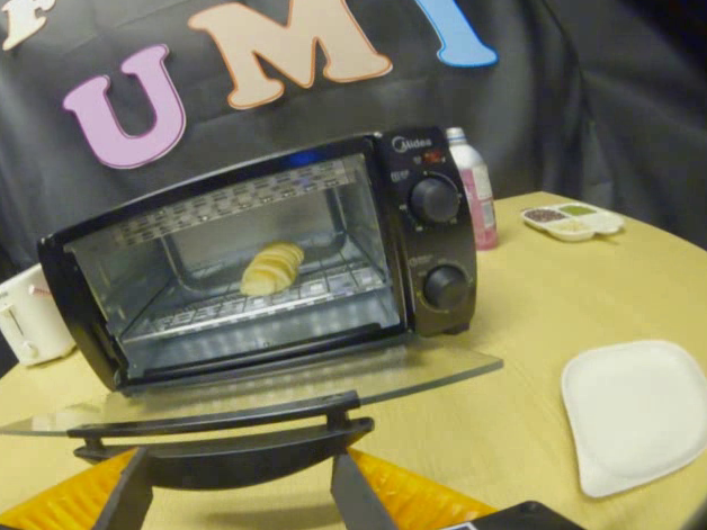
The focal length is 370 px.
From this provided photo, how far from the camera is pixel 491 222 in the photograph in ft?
1.687

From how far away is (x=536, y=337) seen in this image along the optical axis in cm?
30.7

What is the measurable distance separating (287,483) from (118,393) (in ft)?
0.640

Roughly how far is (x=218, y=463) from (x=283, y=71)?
29.74 inches

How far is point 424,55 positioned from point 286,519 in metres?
0.869

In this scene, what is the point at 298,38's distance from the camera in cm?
61.5

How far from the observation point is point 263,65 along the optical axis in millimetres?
630

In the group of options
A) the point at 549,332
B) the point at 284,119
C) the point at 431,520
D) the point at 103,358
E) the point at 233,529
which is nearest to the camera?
the point at 431,520

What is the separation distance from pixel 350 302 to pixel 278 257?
0.269ft

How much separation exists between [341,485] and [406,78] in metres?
0.790

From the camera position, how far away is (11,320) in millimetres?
380

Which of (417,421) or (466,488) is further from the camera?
(417,421)

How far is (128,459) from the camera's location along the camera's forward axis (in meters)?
0.100

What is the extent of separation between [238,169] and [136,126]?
0.618 metres

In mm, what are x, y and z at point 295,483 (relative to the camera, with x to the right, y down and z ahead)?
(-27, 153, 188)

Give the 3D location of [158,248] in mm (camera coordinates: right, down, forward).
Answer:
(-240, -30, 413)

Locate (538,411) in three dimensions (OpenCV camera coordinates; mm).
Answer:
(140, 107, 218)

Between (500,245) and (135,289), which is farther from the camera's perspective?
(500,245)

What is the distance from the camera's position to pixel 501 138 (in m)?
0.744

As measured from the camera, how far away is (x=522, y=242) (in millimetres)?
534

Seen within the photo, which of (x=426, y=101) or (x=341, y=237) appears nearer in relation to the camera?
(x=341, y=237)

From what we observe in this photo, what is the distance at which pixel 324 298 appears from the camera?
334 millimetres

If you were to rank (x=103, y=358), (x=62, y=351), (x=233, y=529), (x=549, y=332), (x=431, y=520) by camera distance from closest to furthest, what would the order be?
1. (x=431, y=520)
2. (x=233, y=529)
3. (x=103, y=358)
4. (x=549, y=332)
5. (x=62, y=351)
